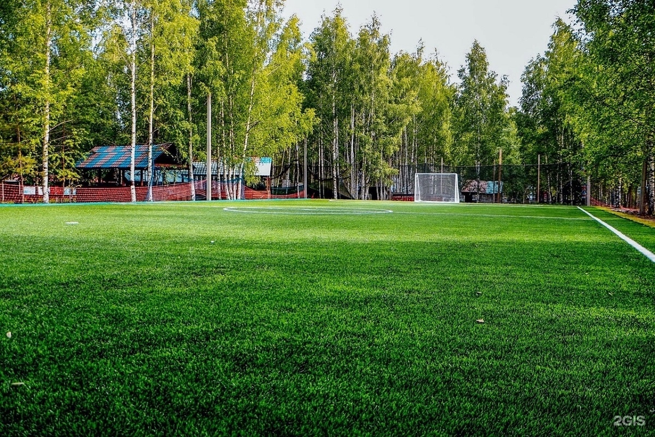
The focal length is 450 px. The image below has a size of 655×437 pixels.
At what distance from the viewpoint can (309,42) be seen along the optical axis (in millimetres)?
28109

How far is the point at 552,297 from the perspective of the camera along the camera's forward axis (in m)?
2.37

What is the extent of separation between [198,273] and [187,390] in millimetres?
1731

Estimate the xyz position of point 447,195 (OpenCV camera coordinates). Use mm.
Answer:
(7941, -1531, 29609)

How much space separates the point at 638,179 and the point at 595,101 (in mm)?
6703

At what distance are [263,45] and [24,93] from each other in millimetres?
12467

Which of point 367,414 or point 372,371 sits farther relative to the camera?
point 372,371

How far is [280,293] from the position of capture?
237 centimetres

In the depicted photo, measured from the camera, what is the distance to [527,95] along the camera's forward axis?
31.0 meters

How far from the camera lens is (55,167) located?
70.1 ft

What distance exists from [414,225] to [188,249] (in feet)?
13.6

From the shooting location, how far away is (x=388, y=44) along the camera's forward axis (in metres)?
31.6

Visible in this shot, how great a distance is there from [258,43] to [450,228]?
70.6ft

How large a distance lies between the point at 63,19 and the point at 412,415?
21858 mm

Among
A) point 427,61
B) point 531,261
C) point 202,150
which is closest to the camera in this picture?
point 531,261

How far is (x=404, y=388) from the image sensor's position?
1.26m

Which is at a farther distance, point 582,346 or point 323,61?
point 323,61

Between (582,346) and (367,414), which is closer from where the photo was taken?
(367,414)

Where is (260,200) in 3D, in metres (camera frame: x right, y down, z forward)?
(-3.52, -0.95, 23.44)

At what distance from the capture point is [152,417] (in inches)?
43.0

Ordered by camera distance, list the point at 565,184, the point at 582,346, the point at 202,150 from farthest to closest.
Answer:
the point at 565,184 > the point at 202,150 > the point at 582,346

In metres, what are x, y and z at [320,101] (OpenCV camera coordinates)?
(-0.53, -8.35, 32.00)

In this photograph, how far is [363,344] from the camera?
63.4 inches
